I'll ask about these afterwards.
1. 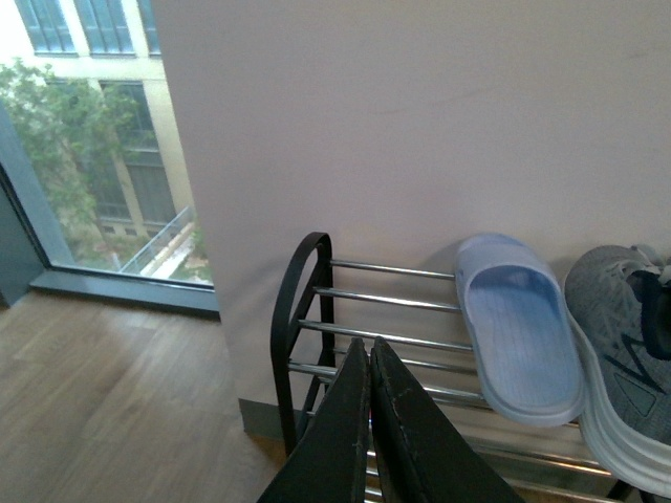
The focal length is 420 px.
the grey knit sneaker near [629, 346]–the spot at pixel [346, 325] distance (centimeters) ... 38.6
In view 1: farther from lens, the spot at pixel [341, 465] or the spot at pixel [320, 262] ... spot at pixel [320, 262]
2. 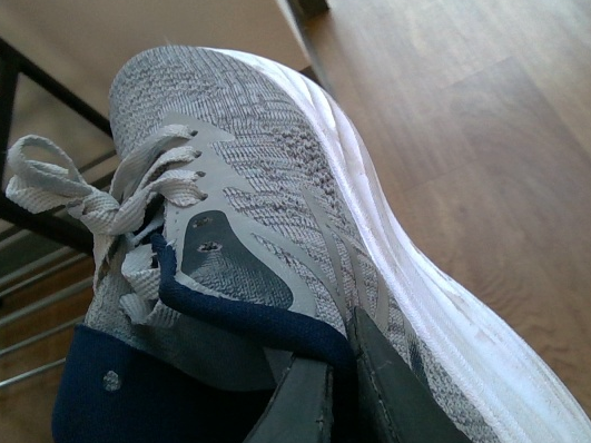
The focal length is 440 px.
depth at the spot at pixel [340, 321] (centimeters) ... 8.6
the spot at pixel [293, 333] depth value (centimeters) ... 7.9
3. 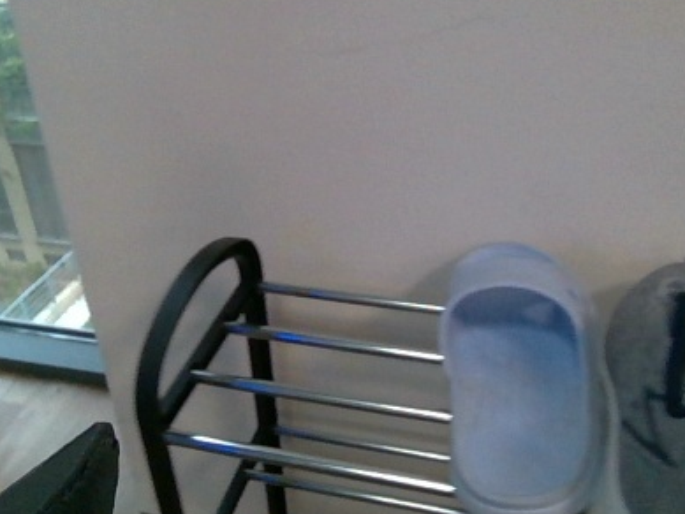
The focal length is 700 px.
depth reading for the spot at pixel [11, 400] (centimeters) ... 129.8
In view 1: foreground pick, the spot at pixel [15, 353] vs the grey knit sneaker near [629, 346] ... grey knit sneaker near [629, 346]
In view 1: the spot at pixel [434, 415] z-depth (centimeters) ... 7.2
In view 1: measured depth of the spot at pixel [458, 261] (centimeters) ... 47.1
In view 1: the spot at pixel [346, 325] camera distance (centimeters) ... 63.3
